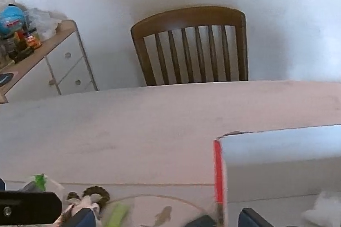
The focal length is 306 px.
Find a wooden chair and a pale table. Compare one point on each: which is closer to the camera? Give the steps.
Wooden chair: at (191, 48), depth: about 122.4 cm
Pale table: at (130, 130), depth: about 58.0 cm
Compare the depths: 58.0 < 122.4
Closer: pale table
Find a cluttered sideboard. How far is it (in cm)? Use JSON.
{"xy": [40, 52], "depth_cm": 109.7}
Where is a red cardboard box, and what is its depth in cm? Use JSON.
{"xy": [326, 150], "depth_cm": 32.7}
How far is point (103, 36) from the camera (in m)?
1.332
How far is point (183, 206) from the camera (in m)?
0.409
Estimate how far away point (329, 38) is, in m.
1.158
